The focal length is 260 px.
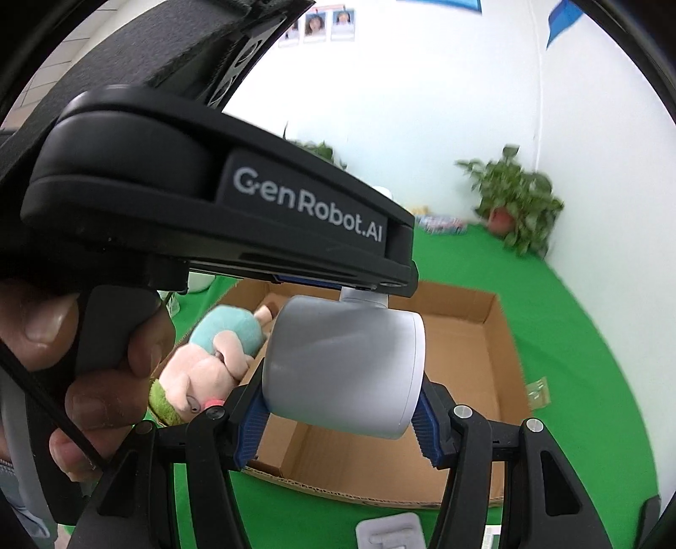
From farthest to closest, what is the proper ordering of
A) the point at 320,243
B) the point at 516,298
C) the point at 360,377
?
the point at 516,298 > the point at 360,377 > the point at 320,243

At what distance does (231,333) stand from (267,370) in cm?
19.3

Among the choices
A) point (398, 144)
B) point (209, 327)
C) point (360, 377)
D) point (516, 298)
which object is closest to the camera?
point (360, 377)

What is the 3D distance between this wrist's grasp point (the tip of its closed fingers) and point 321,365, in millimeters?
38

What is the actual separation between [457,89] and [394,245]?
1.245 m

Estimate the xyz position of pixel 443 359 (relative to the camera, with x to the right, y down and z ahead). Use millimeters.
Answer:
(155, 95, 350)

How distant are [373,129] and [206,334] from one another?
107.7 centimetres

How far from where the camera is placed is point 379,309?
0.344ft

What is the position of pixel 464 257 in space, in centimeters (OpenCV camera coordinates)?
(35.8, -10.5, 66.7)

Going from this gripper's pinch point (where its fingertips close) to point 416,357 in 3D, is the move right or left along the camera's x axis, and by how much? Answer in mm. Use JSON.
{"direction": "right", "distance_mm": 28}

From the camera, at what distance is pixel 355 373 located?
3.56 inches

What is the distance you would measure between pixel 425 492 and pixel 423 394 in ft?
0.665

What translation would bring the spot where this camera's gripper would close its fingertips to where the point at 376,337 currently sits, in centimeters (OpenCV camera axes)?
(1.3, -2.1, -3.4)

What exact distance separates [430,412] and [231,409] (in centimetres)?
7.2

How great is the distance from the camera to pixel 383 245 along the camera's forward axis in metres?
0.067

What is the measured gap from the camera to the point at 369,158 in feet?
3.392

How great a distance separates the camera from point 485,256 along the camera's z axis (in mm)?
681

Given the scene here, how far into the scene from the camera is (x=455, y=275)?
0.577 metres

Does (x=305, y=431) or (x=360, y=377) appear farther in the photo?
(x=305, y=431)

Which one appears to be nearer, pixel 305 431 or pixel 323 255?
pixel 323 255

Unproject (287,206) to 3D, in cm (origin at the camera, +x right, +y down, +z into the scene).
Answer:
(-1.0, -1.7, 4.7)

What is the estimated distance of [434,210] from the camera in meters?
1.068

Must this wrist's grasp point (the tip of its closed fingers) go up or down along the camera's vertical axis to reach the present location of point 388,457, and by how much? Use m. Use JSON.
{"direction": "down", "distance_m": 0.138}

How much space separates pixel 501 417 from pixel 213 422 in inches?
13.06

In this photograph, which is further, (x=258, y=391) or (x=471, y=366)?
(x=471, y=366)

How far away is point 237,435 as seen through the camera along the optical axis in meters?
0.071

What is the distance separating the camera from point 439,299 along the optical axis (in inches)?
16.93
